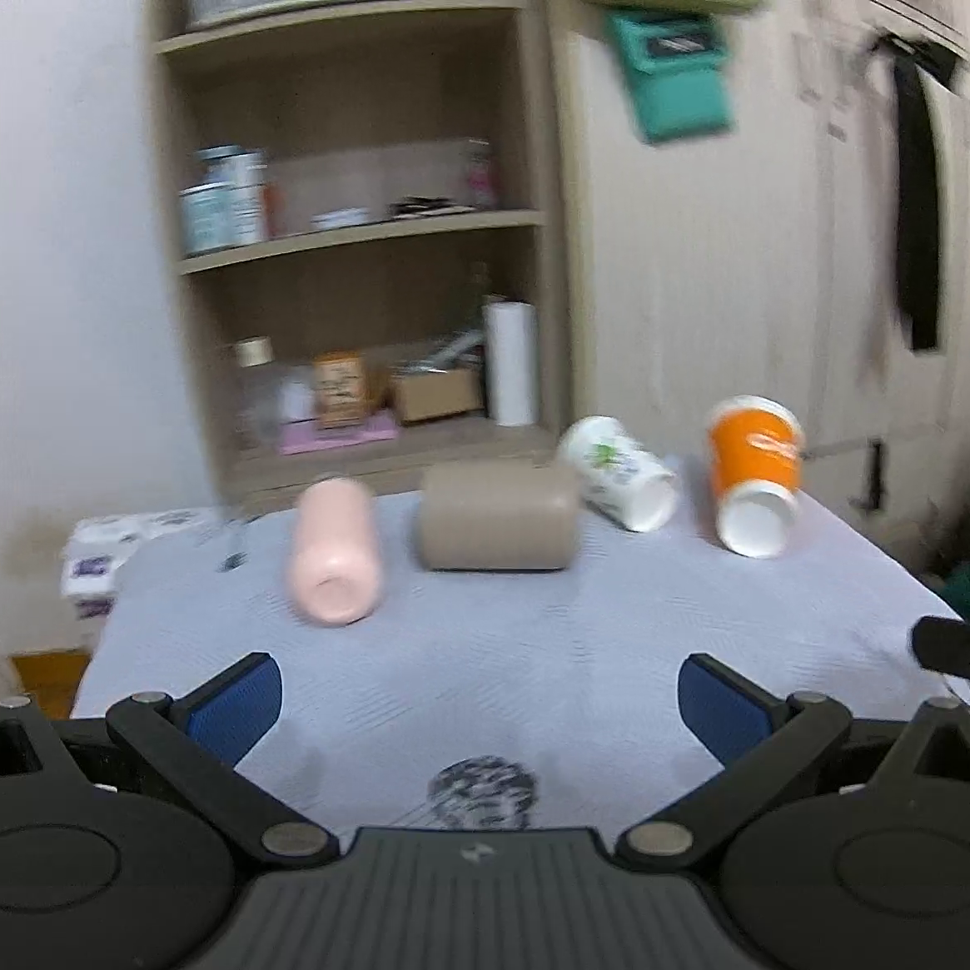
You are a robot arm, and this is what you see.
Operator: If someone named the wrong side of the orange cup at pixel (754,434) for the pink bottle at pixel (333,550) from the camera's view, which side would a correction say: right or left?
Robot: left
Operator: If the orange cup started tipping sideways toward the pink bottle at pixel (333,550), which side of the orange cup, right or left as the camera sees it, would need a brace?
Robot: left
